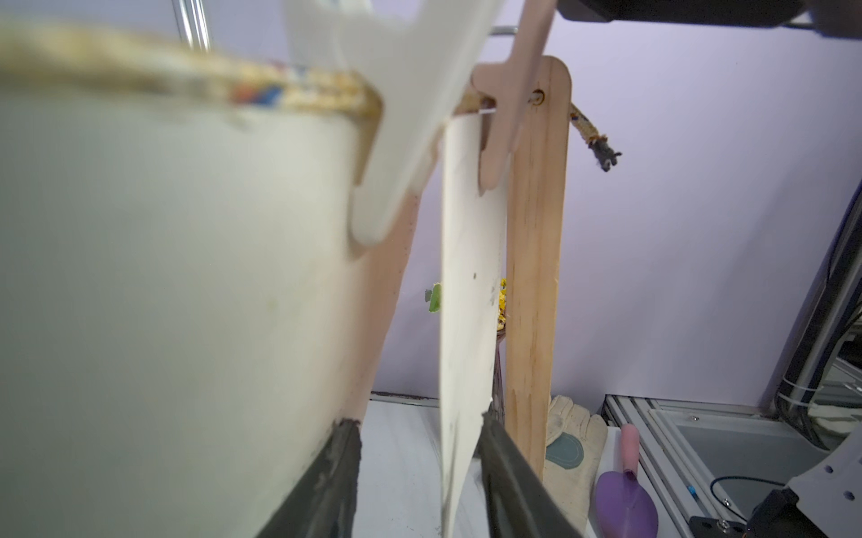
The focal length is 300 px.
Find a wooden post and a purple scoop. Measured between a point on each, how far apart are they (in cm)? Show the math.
Wooden post: at (537, 180), depth ≈ 15.1 cm
Purple scoop: at (626, 514), depth ≈ 38.4 cm
Difference across the image ≈ 39.2 cm
Depth difference = 38.4 - 15.1 = 23.3 cm
Distance = √(difference across the image² + depth difference²) = √(39.2² + 23.3²) = 45.6 cm
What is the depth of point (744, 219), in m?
0.475
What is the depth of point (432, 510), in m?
0.406
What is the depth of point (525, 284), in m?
0.171
